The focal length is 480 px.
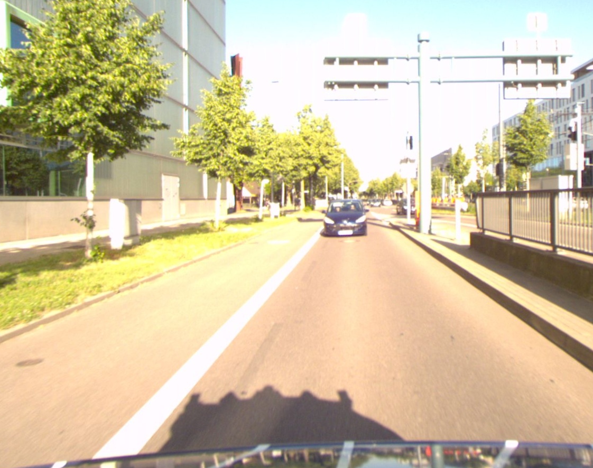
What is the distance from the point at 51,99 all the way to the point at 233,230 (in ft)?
42.2

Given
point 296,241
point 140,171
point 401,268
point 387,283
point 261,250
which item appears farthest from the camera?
point 140,171

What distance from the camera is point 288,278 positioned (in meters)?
10.2

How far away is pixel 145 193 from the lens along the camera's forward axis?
2598 centimetres

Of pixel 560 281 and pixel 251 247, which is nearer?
pixel 560 281

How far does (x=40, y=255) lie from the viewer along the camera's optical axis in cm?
1365

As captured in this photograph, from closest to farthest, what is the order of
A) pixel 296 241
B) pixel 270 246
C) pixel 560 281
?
pixel 560 281 → pixel 270 246 → pixel 296 241

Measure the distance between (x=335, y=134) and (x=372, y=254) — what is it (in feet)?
121

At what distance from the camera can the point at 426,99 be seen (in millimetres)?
17361

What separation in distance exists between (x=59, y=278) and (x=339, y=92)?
12121mm

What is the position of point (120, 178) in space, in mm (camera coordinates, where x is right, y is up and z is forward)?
(-7965, 2634, 23298)

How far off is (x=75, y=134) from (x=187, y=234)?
33.1 feet

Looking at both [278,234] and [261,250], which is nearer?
[261,250]

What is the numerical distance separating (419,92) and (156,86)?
404 inches

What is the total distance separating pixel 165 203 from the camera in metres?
28.4

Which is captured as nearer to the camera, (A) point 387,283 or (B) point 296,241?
(A) point 387,283

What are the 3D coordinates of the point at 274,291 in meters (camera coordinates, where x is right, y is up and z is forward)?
(-0.33, -1.02, 8.80)

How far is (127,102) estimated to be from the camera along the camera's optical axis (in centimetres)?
1038

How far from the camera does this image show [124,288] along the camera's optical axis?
30.1 feet

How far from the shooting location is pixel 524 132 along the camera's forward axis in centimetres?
2711

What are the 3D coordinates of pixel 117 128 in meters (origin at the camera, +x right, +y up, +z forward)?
(-4.07, 2.48, 11.60)

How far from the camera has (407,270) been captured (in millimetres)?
10451

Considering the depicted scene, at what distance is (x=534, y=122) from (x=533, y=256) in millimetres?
22183
